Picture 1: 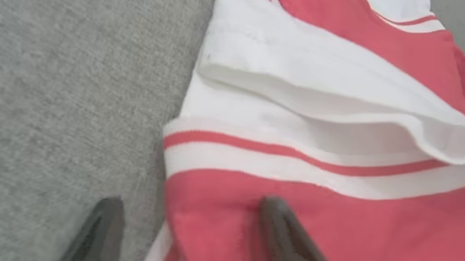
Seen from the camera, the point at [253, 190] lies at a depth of 111mm.
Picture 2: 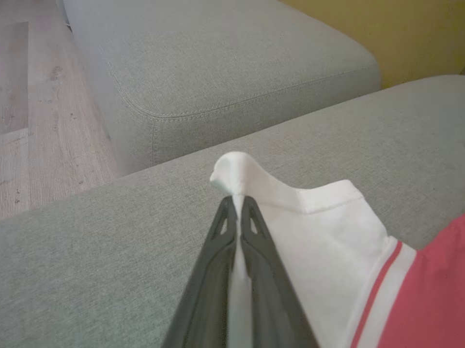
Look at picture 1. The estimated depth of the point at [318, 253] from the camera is 87mm.
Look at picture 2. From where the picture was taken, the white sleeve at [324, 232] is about 152mm away.
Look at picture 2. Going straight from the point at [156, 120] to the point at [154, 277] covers 247mm.
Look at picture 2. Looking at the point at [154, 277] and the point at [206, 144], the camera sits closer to the point at [154, 277].
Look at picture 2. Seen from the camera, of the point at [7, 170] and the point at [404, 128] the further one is the point at [7, 170].
